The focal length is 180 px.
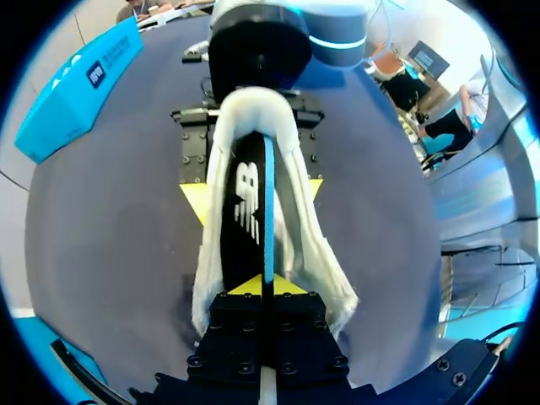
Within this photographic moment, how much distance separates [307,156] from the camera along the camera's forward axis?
0.143m

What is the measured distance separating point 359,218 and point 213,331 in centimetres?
20.2

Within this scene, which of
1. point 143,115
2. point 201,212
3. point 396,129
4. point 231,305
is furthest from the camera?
point 396,129

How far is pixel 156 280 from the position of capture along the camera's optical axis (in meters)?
0.154

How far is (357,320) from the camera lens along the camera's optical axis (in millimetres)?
169

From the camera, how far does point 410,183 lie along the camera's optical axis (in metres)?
0.238

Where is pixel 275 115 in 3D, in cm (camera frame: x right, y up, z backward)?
(0.4, 5.0, -8.8)

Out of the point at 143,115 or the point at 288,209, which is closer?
the point at 288,209

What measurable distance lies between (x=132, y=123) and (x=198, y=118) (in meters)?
0.185

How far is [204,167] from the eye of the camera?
0.125 meters

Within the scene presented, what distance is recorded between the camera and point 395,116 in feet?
0.941

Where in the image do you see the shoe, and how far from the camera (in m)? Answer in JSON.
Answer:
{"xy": [312, 245], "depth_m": 0.103}

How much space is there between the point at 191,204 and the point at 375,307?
0.801 ft

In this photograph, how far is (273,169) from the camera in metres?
0.106

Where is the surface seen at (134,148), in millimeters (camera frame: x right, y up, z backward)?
(-187, 81, -188)

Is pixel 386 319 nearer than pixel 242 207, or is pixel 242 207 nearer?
pixel 242 207

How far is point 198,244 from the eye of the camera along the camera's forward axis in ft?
0.564

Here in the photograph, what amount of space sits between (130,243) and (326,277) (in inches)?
8.05
